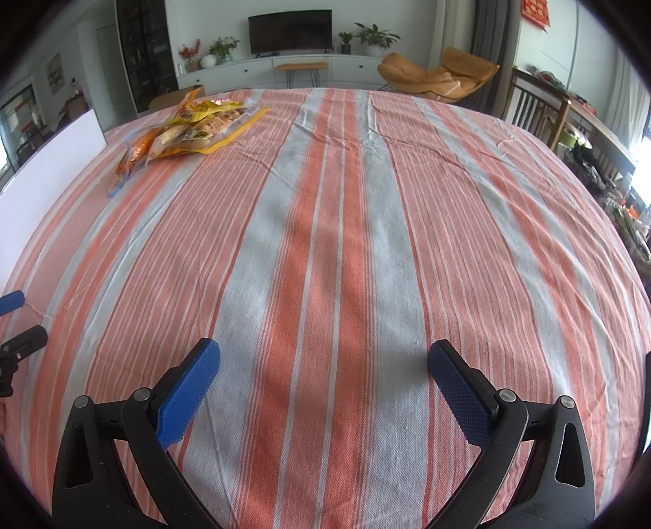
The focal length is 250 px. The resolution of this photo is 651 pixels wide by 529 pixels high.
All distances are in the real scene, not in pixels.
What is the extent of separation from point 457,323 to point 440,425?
0.178 feet

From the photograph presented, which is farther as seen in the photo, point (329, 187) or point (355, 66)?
point (355, 66)

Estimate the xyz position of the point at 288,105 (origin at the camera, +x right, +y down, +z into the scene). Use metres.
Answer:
(-0.052, -0.253, 0.326)

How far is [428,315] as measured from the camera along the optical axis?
0.400 ft

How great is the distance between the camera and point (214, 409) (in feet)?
0.310

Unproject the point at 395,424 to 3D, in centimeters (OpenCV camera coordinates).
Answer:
(3.2, 6.8, 9.1)

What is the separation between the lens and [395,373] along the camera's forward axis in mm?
105

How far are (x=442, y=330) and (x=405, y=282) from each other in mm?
34

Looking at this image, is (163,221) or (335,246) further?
(163,221)

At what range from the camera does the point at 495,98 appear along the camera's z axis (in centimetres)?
145.3

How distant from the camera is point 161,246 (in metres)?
0.158

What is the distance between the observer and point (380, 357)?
0.363 ft

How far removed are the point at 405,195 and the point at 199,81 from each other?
10.389 ft

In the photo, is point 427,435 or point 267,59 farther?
point 267,59

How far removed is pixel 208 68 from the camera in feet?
6.285

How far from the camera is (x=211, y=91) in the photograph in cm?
213.4

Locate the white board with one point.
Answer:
(48,175)

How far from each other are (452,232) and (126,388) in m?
0.229
